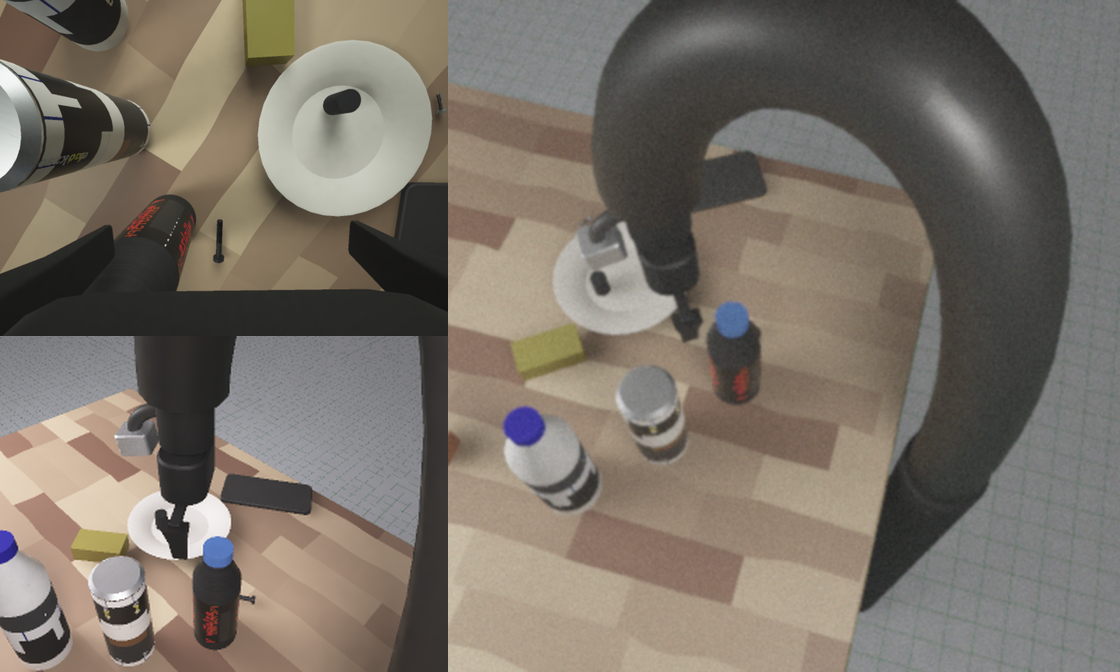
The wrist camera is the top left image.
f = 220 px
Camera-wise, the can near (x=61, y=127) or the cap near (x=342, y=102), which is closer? the can
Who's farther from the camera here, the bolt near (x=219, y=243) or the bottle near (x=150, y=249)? the bolt
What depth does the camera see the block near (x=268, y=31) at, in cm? 17.4 cm
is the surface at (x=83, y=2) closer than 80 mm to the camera no
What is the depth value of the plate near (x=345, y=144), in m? 0.209 m
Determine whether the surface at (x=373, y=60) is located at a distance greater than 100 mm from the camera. yes
